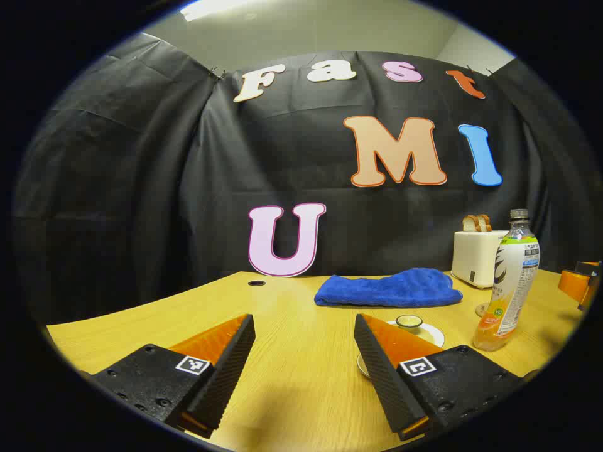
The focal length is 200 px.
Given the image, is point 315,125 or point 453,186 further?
point 315,125

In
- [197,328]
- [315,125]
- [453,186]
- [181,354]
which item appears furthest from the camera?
[315,125]

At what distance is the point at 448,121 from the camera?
575 millimetres

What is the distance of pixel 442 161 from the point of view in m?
0.604

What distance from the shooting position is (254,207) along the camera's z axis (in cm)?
79.0

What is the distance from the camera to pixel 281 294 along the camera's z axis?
20.67 inches

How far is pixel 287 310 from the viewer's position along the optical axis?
409mm

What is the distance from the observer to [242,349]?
0.324ft

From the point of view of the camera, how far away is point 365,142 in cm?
66.7

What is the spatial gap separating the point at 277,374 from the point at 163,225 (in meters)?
0.691

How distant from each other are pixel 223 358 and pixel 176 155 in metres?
0.854

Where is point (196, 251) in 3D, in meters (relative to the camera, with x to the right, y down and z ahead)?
(-0.414, 0.112, 0.712)

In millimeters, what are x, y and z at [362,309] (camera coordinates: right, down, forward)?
(131, 206, 385)

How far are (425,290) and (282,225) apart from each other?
565 mm

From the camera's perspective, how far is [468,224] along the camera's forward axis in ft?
1.554

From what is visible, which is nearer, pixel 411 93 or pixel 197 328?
pixel 197 328

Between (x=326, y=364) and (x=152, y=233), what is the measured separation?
70.9cm
